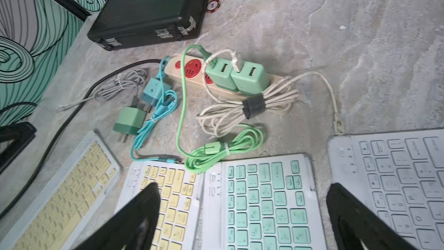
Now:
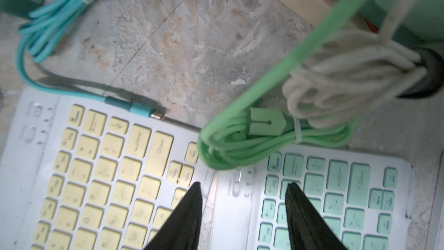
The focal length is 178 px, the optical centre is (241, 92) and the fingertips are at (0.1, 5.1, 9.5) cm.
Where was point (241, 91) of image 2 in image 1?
[213, 140]
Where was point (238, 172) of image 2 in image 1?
[213, 182]
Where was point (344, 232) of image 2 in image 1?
[276, 209]
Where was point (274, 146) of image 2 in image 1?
[216, 157]
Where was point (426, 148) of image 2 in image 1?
[315, 145]
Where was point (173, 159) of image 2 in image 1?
[184, 182]
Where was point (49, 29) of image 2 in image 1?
[141, 136]
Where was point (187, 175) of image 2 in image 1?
[190, 189]
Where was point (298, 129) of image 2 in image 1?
[226, 147]
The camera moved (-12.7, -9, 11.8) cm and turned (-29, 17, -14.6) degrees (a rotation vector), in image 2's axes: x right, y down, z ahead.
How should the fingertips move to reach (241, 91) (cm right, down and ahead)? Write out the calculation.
In image 1: (213, 140)
Lens distortion: small
Without the rotation = (213, 140) rotated by (29, -17, 14.6) degrees = (153, 31)
Parallax in x = 153 - 241 = -88 px
Pixels from centre = 153 - 241 = -88 px
Depth = (focal length * move right - pixels from centre * move ahead) / parallax = (178 * (-12.7) - (-88) * 11.8) / (-88) = (-2260.6 - (-1038.4)) / (-88) = -1222.2 / (-88) = 13.9 cm
Right of the camera = (x - centre x) * depth / focal length = (241 - 241) * 13.9 / 178 = 0.0 cm
Down from the camera = (y - centre y) * depth / focal length = (91 - 92) * 13.9 / 178 = -0.1 cm
From the fingertips = (right, down, depth) - fingertips = (0.0, -0.1, 13.9) - (0.1, 5.1, 9.5) = (-0.1, -5.2, 4.4) cm
Between the fingers? no
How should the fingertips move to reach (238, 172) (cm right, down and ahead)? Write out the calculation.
In image 1: (213, 182)
Lens distortion: small
Without the rotation = (213, 182) rotated by (29, -17, 14.6) degrees = (149, 73)
Parallax in y = 73 - 172 = -99 px
Pixels from centre = 73 - 92 = -19 px
Depth = (focal length * move down - pixels from centre * move ahead) / parallax = (178 * (-9) - (-19) * 11.8) / (-99) = (-1602 - (-224.2)) / (-99) = -1377.8 / (-99) = 13.9 cm
Right of the camera: about -0.3 cm
Down from the camera: about 5.9 cm
From the fingertips = (right, down, depth) - fingertips = (-0.3, 5.9, 13.9) - (0.1, 5.1, 9.5) = (-0.4, 0.8, 4.4) cm
Between the fingers? no
